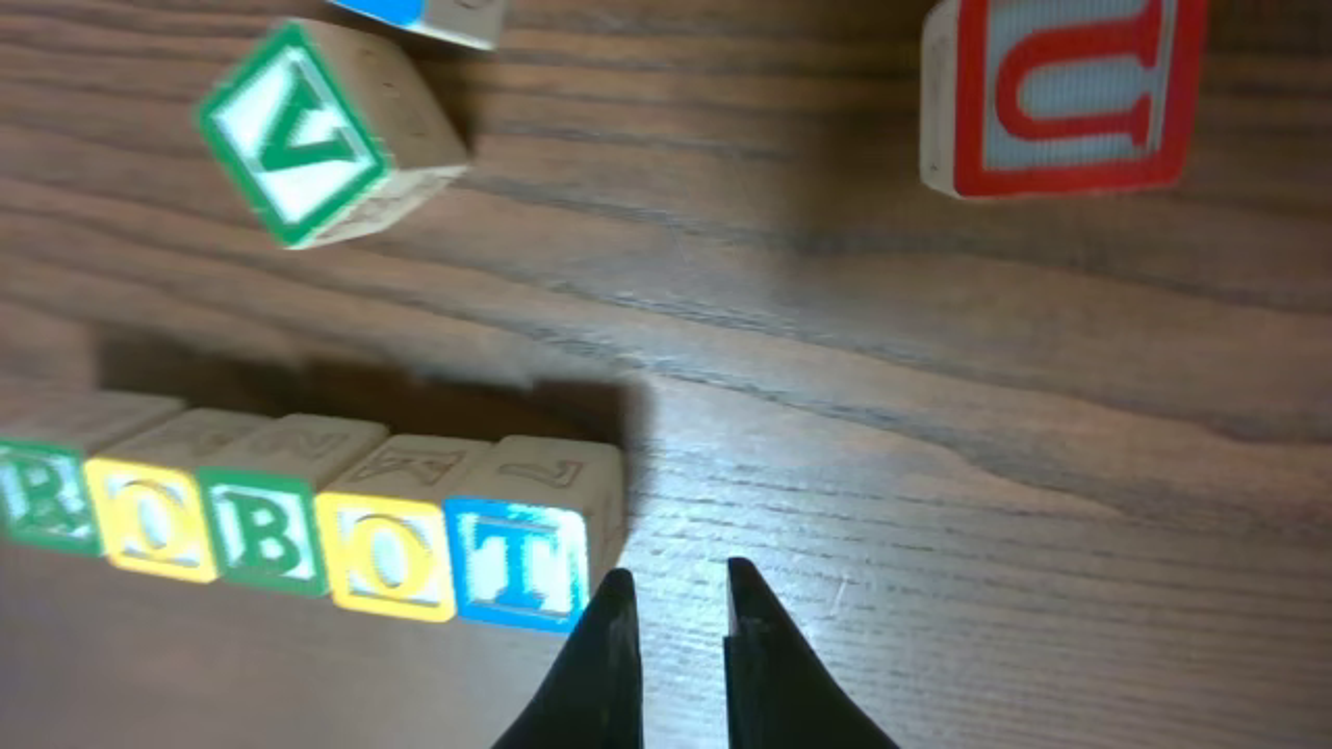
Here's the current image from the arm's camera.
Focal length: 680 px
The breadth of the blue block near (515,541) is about 1.1 in.
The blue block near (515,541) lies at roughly 5.2 in from the camera.
